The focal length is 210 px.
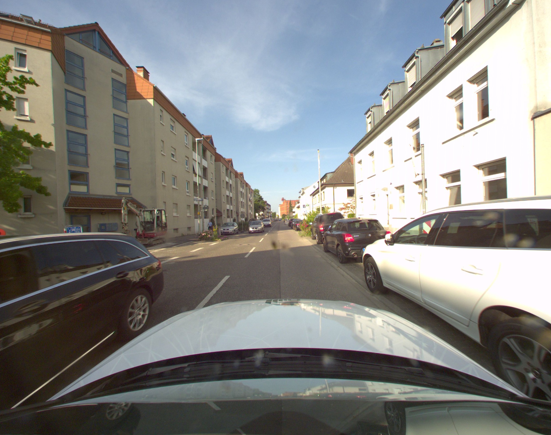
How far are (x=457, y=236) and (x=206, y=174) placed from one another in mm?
32515

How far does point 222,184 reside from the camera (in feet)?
131

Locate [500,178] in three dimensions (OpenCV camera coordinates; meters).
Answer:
(7.67, -1.31, 7.12)

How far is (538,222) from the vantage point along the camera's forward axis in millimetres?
1593

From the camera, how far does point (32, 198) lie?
41.8 ft

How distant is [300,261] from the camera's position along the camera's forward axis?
7.68m

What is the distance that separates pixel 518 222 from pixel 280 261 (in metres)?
6.27

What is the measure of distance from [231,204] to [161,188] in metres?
28.2

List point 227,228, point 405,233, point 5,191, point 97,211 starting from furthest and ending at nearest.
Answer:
point 227,228
point 97,211
point 5,191
point 405,233

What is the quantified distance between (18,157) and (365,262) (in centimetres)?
1697

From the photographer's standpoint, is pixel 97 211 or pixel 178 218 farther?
pixel 178 218

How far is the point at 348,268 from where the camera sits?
634cm

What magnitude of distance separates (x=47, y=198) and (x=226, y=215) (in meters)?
29.4

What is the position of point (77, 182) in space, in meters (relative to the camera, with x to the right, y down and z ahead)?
(-14.14, -2.46, 15.60)

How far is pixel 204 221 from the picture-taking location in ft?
96.1

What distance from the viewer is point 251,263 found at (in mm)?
7359

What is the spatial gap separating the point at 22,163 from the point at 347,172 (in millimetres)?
36311

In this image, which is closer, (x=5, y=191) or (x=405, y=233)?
(x=405, y=233)

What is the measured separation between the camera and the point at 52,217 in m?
13.1

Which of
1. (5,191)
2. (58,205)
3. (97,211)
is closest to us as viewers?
(5,191)

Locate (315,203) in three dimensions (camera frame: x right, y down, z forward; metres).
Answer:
(8.81, -2.92, 46.41)

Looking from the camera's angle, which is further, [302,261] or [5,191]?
[5,191]

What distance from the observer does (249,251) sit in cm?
1026
